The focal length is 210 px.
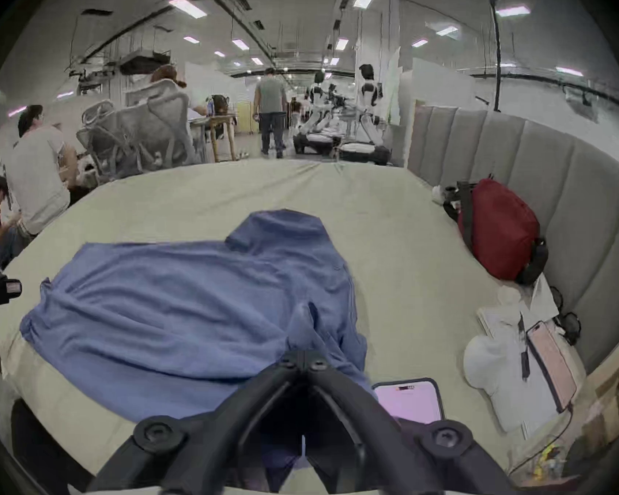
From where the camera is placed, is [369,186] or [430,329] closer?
[430,329]

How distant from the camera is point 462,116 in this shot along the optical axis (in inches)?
19.43

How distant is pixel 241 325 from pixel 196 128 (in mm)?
1691

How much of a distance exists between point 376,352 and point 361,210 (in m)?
0.371

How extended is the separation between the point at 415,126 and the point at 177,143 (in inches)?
58.42

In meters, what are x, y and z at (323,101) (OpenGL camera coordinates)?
(0.233, 2.431, -2.934)

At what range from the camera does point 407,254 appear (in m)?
0.364

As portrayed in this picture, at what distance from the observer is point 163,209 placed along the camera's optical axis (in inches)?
19.76

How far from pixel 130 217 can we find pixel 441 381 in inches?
31.00

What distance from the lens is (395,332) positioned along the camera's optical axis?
23.2 centimetres

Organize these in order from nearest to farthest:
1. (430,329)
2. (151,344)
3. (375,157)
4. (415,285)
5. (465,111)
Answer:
1. (151,344)
2. (430,329)
3. (415,285)
4. (465,111)
5. (375,157)

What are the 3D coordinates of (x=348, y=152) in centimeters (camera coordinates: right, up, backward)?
(52.3, 128.7, -261.4)

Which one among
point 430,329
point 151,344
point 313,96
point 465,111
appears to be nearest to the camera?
point 151,344

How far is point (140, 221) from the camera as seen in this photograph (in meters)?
0.448

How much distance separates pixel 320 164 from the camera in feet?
2.963

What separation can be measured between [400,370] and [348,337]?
0.244 feet

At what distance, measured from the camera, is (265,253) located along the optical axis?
333 millimetres

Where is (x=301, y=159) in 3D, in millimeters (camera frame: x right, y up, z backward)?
(-124, 1448, -3226)

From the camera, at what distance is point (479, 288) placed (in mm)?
288

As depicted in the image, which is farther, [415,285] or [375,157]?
[375,157]

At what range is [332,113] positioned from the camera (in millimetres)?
3196

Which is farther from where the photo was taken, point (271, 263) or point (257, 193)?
point (257, 193)

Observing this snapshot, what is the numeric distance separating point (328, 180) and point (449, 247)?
45.2 cm
